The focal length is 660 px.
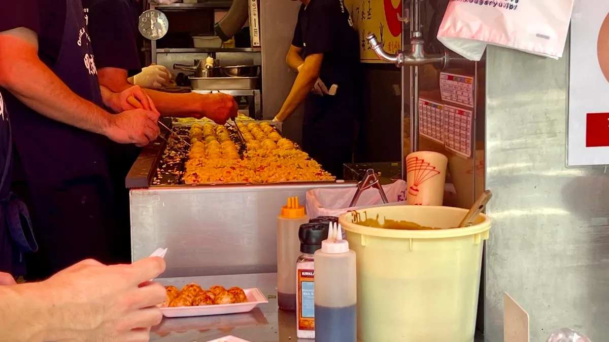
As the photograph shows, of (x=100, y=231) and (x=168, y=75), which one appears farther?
(x=168, y=75)

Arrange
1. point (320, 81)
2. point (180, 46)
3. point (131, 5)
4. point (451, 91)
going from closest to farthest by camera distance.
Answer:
point (451, 91) < point (131, 5) < point (320, 81) < point (180, 46)

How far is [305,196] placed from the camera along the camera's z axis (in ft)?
6.35

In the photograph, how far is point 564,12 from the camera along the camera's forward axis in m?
1.19

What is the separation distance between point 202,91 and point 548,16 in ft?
15.4

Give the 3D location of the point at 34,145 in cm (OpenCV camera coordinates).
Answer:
(-98, -9, 241)

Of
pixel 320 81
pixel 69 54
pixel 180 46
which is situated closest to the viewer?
pixel 69 54

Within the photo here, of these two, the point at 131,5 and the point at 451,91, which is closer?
the point at 451,91

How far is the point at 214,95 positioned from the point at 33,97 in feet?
4.21

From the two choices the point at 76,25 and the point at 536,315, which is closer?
the point at 536,315

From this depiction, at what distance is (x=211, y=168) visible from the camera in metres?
2.35

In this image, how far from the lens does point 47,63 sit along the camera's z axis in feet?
7.82

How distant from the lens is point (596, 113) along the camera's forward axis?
1287 mm

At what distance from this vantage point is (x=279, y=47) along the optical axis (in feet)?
19.0

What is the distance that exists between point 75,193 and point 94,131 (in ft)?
0.84

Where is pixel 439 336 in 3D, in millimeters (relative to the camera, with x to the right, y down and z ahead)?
(236, 290, 1159)

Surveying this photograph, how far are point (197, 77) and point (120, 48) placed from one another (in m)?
2.86

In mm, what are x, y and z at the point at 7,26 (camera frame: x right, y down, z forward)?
(-904, -441, 2018)

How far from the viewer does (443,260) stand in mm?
1130

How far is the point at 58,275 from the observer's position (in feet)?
3.33

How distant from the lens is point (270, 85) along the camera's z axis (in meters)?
5.82

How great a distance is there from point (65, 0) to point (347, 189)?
1.24 m

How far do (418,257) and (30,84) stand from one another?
1.56m
